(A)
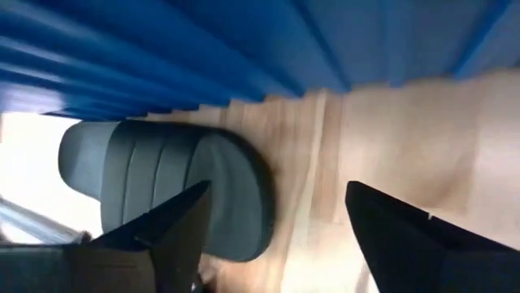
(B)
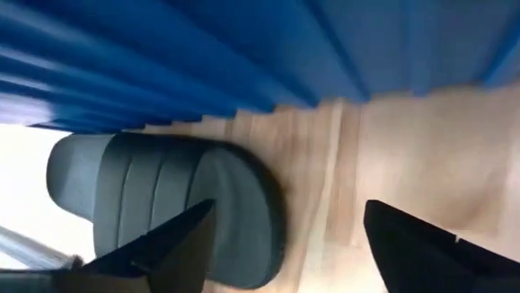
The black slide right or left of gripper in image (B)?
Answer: left
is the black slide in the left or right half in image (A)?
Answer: left
